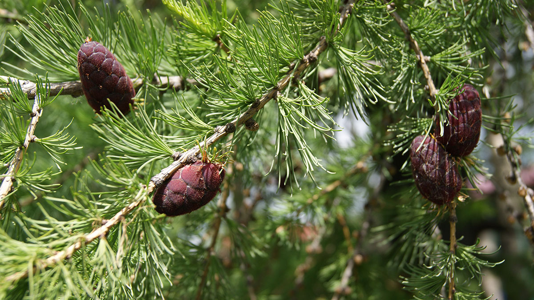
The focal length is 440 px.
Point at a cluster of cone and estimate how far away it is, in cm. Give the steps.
Location: (447, 145)
Edges: (425, 197), (474, 88)
Size in the image = √((474 - 425)² + (197 - 88)²) = 120 px
Actual size ≈ 4.4 cm
Distance from the camera = focal length × actual size / size in the image = 440 × 4.4 / 120 = 16.1 cm
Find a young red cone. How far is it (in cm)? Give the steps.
Location: (103, 78)
Edges: (83, 43), (125, 114)
Size in the image = √((125 - 83)² + (114 - 43)²) = 82 px
Actual size ≈ 3.1 cm
Distance from the camera = focal length × actual size / size in the image = 440 × 3.1 / 82 = 16.6 cm
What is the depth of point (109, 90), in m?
0.166
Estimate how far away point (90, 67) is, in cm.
16.2
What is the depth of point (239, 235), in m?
0.236
